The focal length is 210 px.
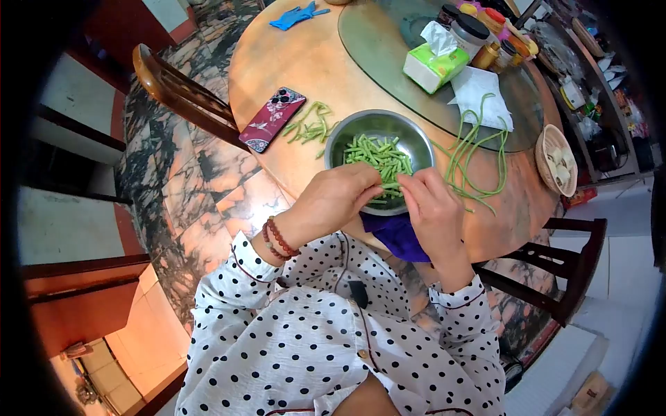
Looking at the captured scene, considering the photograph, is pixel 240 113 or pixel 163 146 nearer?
pixel 240 113

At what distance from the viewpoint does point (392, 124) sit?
44.3cm

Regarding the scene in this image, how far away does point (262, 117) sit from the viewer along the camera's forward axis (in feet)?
1.35

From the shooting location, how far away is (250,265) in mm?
263

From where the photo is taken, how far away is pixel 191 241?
1.09 m

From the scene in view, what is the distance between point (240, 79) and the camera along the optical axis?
1.335ft

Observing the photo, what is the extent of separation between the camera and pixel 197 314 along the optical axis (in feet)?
0.79

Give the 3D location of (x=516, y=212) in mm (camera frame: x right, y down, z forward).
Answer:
(466, -16, 436)

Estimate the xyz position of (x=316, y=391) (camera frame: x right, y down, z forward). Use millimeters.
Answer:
(-28, 175, 162)

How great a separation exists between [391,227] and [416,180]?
141 mm

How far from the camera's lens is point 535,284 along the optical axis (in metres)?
1.16

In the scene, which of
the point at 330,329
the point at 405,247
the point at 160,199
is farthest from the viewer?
the point at 160,199

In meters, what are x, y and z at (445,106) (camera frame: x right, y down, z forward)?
(0.247, -0.273, 0.423)

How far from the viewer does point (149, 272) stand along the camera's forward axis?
1.06 meters

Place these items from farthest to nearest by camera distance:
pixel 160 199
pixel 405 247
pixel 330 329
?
pixel 160 199 → pixel 405 247 → pixel 330 329

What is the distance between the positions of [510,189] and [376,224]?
39.1 centimetres

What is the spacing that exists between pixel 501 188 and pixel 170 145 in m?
1.88

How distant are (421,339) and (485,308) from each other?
12.9 cm

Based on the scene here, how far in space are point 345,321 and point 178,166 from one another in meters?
1.50

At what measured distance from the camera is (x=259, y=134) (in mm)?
412

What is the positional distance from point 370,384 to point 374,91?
542 mm

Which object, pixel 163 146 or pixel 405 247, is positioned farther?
pixel 163 146
